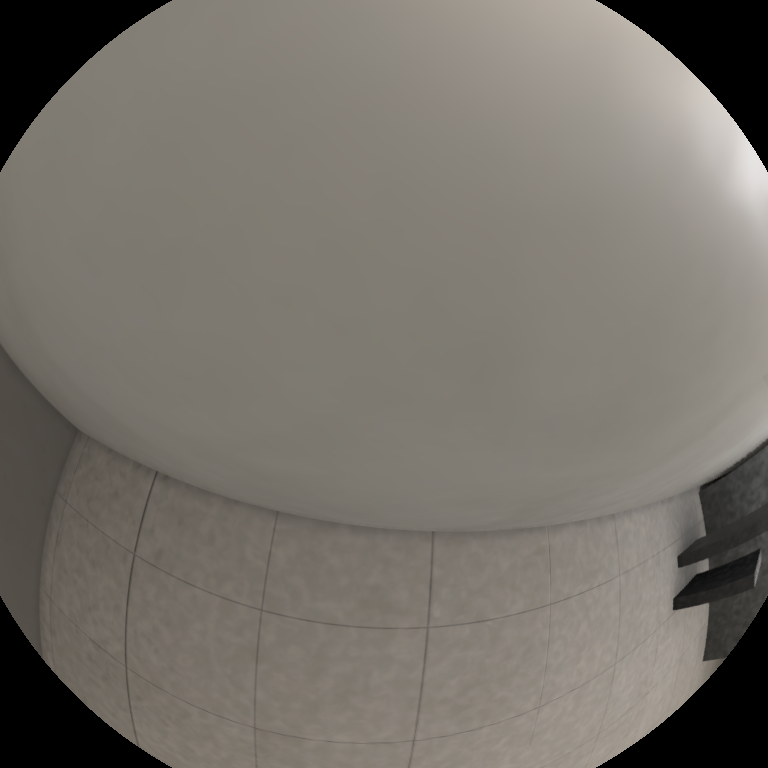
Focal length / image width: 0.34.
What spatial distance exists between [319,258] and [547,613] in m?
1.084

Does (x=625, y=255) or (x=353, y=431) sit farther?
(x=353, y=431)

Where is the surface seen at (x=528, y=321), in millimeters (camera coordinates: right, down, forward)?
(64, -28, 102)

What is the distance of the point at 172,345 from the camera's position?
0.131 meters

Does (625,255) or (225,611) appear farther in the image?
(225,611)

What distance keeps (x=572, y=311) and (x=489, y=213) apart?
0.060 m

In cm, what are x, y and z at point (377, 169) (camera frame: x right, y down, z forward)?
(-0.2, -6.5, 6.2)

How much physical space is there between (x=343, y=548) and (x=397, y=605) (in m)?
0.225

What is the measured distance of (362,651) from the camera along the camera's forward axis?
1.436 ft

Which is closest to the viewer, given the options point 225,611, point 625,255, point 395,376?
point 625,255

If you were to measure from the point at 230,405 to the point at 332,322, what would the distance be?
0.418ft

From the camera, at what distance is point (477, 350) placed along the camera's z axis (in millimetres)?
120

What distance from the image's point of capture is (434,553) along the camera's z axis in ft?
2.113

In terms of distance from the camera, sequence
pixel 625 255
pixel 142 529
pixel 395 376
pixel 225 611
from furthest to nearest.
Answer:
pixel 142 529 > pixel 225 611 > pixel 395 376 > pixel 625 255

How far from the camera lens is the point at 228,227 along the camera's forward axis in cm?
7.6

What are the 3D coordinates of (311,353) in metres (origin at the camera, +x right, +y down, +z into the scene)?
(-0.037, -0.016, 0.131)

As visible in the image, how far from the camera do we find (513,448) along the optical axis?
0.203 metres

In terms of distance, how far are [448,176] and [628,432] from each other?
0.271m

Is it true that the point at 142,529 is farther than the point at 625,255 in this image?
Yes

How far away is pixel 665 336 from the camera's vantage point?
8.9 centimetres

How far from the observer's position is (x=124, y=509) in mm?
489

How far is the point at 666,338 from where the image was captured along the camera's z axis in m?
0.090

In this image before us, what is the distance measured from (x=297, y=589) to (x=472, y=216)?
0.790 m
